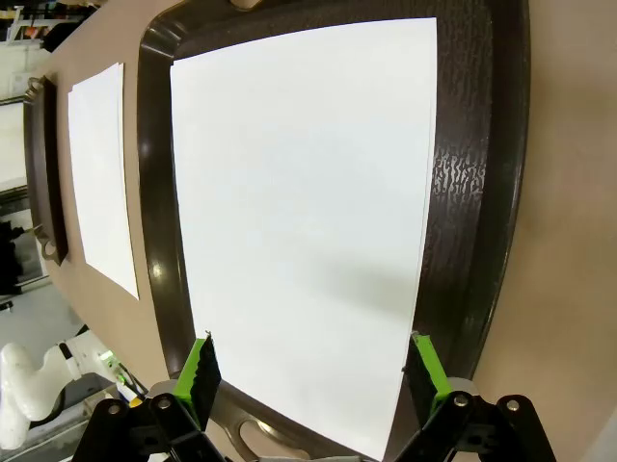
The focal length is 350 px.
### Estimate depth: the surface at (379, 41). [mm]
156 mm

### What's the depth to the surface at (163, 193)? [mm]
292 mm

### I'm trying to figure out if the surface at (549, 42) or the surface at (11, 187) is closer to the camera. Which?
the surface at (549, 42)

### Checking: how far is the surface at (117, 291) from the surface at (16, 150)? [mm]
3549 mm

